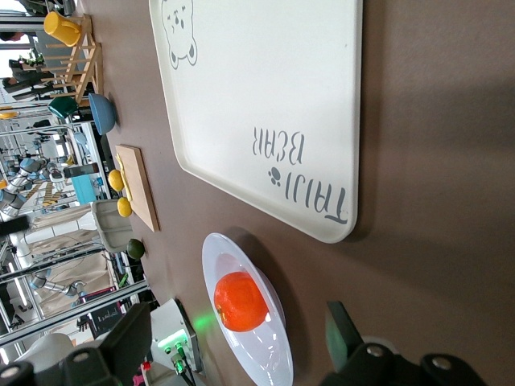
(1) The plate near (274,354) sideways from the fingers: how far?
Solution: right: 3.2 centimeters
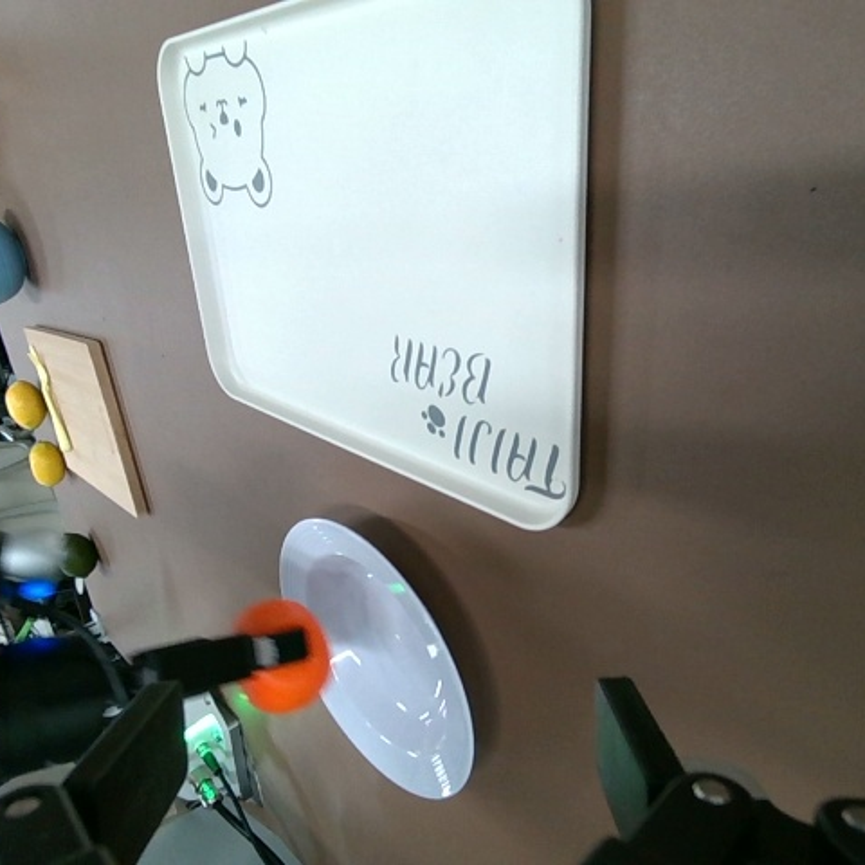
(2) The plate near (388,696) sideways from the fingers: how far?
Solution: left: 2.5 centimeters
